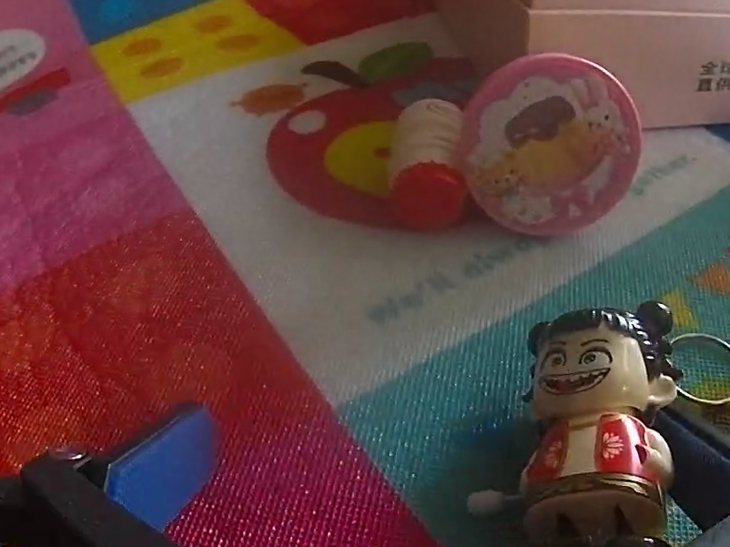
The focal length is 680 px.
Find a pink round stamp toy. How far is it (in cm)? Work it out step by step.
Position in the image: (550, 143)
Edge pixels: (550, 54), (550, 236)
Apparent span = 236 - 54 = 182 px
Actual span ≈ 5.6 cm
Distance from the camera = focal length × actual span / apparent span = 680 × 5.6 / 182 = 20.9 cm
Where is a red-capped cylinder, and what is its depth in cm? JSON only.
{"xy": [428, 167], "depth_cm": 20.2}
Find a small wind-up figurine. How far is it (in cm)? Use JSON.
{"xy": [594, 449], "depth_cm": 11.5}
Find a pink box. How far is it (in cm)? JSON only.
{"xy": [699, 49], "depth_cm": 24.2}
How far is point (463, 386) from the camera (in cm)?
16.8
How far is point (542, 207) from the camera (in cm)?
20.7
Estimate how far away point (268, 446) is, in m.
0.153
